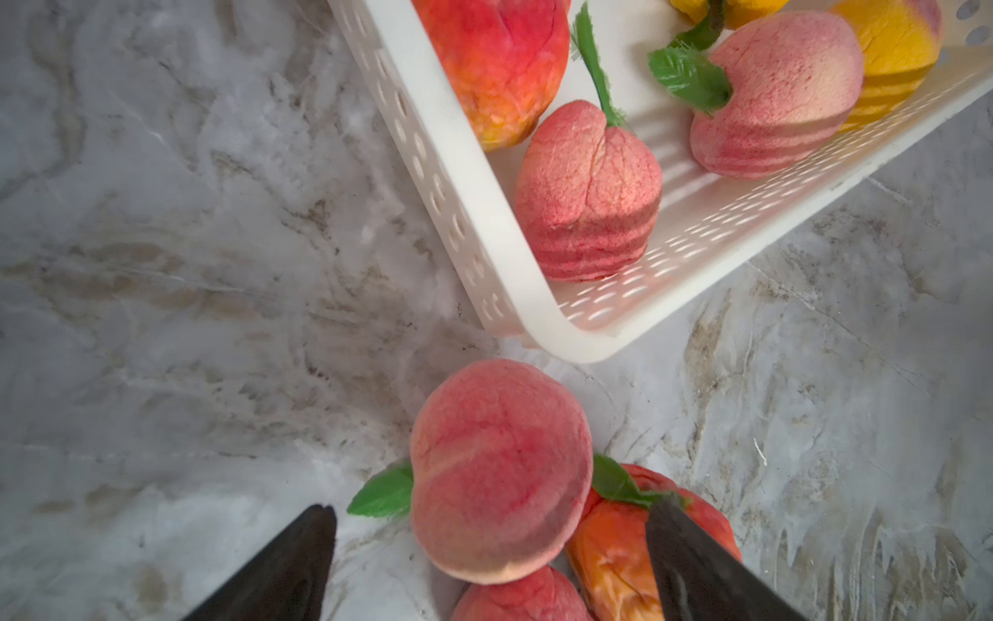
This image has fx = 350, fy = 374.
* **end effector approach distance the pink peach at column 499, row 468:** 0.5 cm
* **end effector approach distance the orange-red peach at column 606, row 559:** 1.4 cm
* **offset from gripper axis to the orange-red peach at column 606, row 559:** 4.1 cm right, 3.9 cm down
